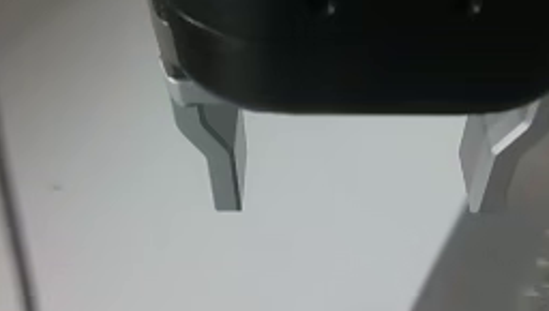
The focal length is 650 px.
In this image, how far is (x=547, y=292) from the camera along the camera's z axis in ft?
1.05

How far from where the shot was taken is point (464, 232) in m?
0.35

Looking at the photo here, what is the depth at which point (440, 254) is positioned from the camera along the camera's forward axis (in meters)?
0.34

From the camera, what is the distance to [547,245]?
0.34m

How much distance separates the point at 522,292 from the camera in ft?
1.06

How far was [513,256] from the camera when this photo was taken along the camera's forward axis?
337 mm

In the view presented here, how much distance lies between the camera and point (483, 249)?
34.2 cm

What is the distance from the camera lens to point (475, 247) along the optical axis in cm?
34.4
